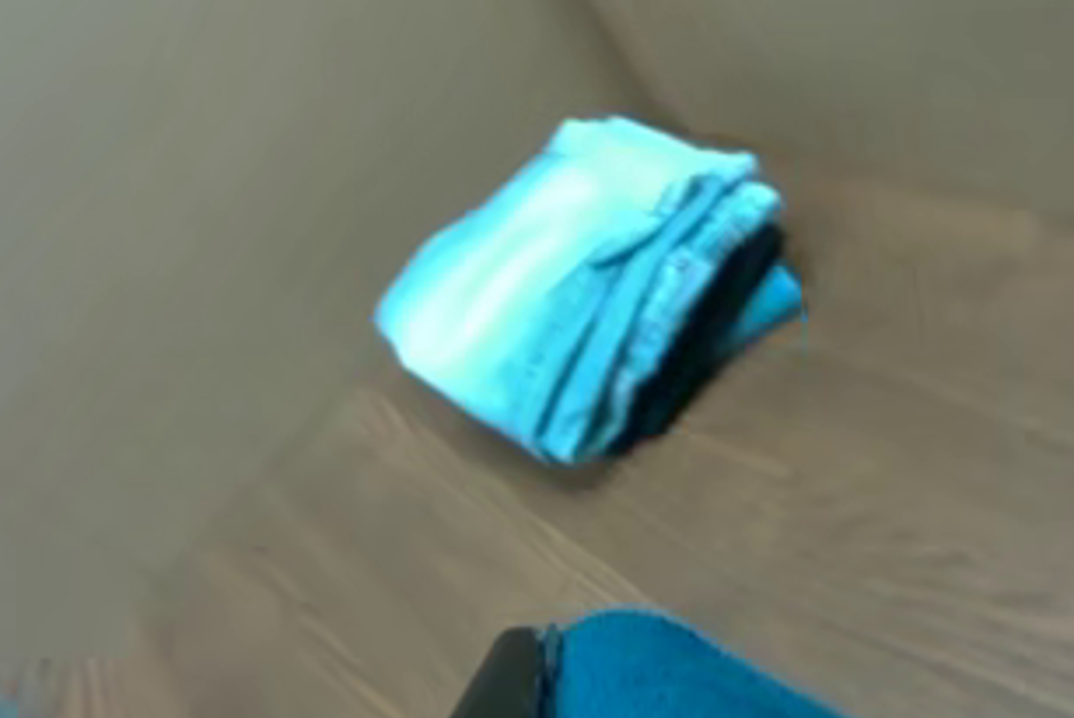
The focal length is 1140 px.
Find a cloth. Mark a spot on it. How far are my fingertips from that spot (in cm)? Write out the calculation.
Where the fingertips would meet: at (565, 692), depth: about 9.5 cm
Cloth: at (533, 309), depth: about 80.4 cm
Forward = object depth - fingertip depth = 80.4 - 9.5 = 70.9 cm
Right of the fingertips: about -2.4 cm
Down from the fingertips: about -1.0 cm
Distance = sqrt(forward^2 + right^2 + down^2) = sqrt(70.9^2 + (-2.4)^2 + (-1.0)^2) = 70.9 cm
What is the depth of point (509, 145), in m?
1.099
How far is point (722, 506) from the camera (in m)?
0.745
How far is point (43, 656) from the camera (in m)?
0.973
